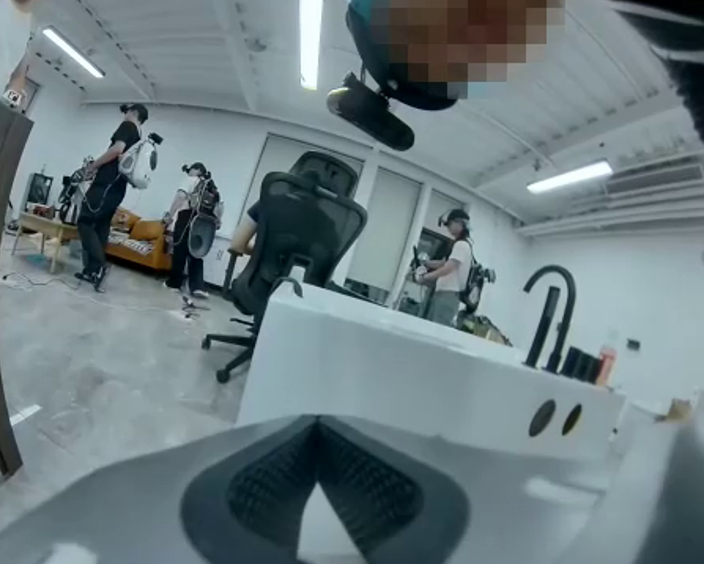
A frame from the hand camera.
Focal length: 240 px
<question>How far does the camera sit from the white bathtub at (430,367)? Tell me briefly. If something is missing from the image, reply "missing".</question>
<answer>Maybe 0.37 m.</answer>
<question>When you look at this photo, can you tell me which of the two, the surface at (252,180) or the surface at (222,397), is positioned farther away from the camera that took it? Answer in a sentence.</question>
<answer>The surface at (252,180) sits farther back.</answer>
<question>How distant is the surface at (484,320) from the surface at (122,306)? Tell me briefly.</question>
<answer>Somewhere around 3.73 m.</answer>
